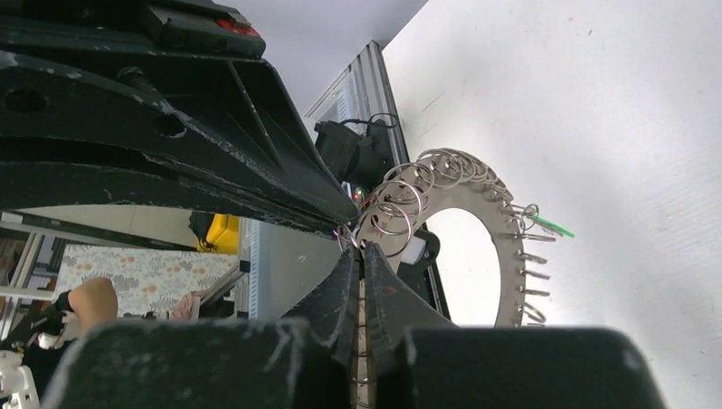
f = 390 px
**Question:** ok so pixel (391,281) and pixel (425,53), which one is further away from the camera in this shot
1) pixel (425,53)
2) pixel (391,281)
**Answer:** 1)

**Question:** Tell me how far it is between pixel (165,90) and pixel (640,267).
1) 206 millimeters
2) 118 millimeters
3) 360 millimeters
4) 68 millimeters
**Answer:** 3)

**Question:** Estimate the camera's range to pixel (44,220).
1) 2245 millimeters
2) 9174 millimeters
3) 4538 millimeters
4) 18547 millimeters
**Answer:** 1)

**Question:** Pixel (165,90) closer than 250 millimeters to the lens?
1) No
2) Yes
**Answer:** 2)

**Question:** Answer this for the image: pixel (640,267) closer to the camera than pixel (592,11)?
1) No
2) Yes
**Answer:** 2)

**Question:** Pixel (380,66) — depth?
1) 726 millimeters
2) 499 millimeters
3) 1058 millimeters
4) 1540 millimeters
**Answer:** 1)

